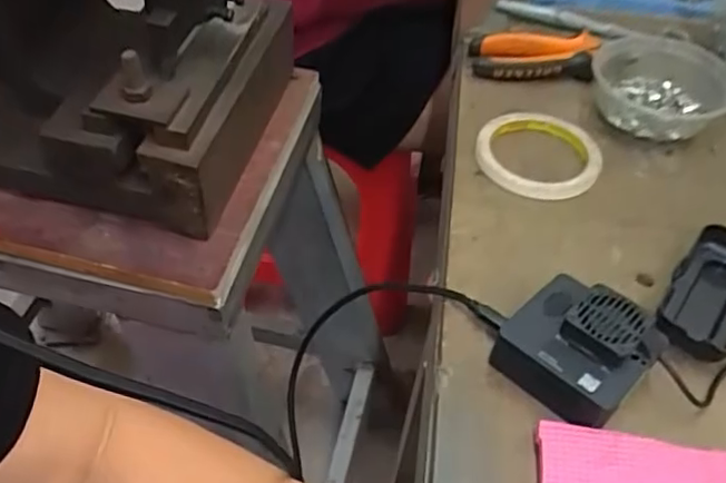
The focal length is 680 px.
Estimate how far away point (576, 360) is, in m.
0.390
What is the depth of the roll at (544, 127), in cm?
55.1
